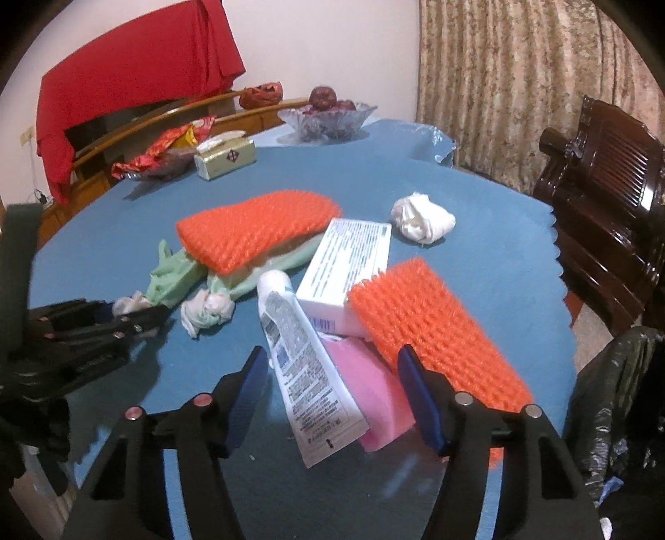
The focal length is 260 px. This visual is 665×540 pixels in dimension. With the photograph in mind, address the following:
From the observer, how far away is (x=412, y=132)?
0.679 meters

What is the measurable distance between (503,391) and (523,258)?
18.6 cm

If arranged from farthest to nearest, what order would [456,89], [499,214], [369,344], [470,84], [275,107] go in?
[456,89] > [470,84] > [275,107] > [499,214] > [369,344]

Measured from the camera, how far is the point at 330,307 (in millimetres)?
157

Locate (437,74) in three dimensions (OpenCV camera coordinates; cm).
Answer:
(94.0, -186.8, 157.1)

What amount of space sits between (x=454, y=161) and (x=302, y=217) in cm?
230.5

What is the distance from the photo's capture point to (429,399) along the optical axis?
0.076 m

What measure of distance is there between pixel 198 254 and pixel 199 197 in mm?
272

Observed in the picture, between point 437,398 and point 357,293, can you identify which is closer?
point 437,398

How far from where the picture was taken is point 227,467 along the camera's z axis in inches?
4.38

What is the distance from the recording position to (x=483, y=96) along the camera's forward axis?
1.352 meters

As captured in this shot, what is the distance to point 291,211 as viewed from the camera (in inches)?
9.19

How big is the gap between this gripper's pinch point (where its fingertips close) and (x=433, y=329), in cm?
5.7

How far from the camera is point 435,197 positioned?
1.038 ft

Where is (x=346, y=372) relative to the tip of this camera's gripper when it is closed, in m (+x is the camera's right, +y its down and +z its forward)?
(0.006, 0.012, 0.004)

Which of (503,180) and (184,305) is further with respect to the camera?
(503,180)

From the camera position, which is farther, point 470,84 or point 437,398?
point 470,84

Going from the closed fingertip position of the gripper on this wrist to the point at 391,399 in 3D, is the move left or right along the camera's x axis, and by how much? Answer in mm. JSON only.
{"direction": "right", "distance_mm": 28}

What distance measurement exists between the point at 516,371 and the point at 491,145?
7.157ft

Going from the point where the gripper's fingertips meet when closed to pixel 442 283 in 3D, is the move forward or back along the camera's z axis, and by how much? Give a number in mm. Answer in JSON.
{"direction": "forward", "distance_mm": 30}

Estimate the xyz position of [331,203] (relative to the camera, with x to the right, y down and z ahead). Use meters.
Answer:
(-0.001, -0.081, 0.250)

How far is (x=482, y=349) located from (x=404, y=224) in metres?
0.146

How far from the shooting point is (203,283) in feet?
0.735

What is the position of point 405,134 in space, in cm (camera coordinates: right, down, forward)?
(21.9, -44.7, 65.2)

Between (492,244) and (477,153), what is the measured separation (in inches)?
81.97

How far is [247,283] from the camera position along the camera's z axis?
196mm

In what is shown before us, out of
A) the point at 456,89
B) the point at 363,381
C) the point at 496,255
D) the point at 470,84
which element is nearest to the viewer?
the point at 363,381
